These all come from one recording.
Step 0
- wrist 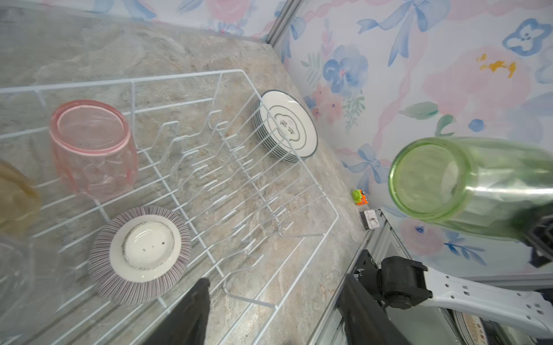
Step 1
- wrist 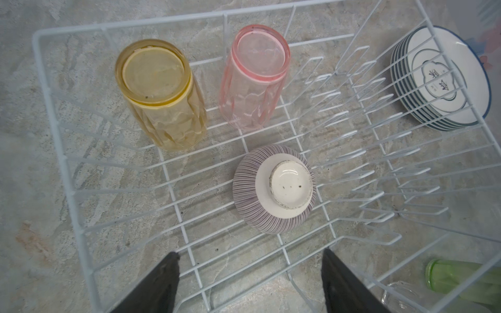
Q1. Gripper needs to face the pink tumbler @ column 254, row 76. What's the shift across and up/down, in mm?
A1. Right: 10 millimetres / up: 80 millimetres.

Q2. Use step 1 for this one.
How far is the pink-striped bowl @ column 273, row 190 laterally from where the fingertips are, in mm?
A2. Right: 30 millimetres.

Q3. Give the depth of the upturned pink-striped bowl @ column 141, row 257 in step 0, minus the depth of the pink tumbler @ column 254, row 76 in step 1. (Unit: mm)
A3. 37 millimetres.

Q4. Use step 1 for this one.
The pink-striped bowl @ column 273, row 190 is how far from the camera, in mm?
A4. Approx. 185 millimetres.

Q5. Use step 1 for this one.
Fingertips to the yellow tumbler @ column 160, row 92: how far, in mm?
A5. Approx. 141 millimetres.

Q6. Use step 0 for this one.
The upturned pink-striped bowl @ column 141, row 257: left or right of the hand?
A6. Left.

